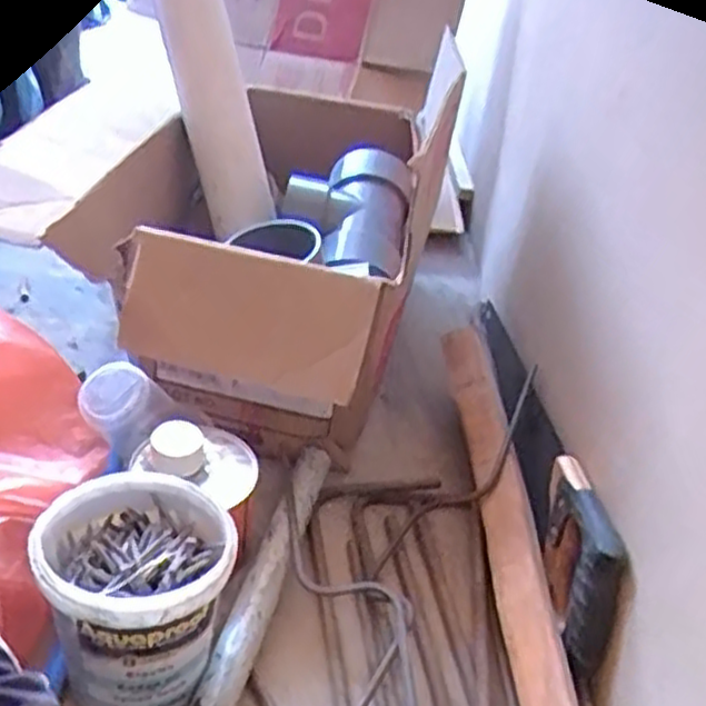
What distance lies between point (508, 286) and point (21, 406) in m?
0.558

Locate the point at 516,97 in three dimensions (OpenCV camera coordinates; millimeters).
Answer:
(209, -327, 1060)

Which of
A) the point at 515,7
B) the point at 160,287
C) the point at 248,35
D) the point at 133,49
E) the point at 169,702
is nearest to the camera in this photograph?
the point at 169,702

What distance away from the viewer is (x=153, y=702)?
545mm

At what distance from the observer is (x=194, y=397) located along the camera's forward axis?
77.1cm

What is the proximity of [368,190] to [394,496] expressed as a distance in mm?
345

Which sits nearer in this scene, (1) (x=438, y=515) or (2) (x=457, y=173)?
(1) (x=438, y=515)

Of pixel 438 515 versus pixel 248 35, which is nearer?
pixel 438 515

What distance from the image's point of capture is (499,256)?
1.044 m

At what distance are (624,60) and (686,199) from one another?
0.210 metres

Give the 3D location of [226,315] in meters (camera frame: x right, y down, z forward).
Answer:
(-0.110, -0.033, 0.713)

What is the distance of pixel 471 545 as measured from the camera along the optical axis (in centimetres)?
72.4

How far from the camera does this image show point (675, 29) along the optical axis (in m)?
0.492

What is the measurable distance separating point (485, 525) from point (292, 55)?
814mm

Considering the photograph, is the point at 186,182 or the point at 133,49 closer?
the point at 186,182

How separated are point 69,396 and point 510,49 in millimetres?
777

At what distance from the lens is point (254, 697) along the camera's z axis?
602 mm

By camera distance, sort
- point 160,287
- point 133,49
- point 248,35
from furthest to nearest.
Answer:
point 133,49
point 248,35
point 160,287

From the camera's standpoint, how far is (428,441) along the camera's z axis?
848 mm

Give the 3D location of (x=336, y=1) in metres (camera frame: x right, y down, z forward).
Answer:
(-0.024, -0.506, 1.187)

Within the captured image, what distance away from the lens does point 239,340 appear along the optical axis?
710 millimetres

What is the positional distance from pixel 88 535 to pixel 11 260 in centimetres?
60.7

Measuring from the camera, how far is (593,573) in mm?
605
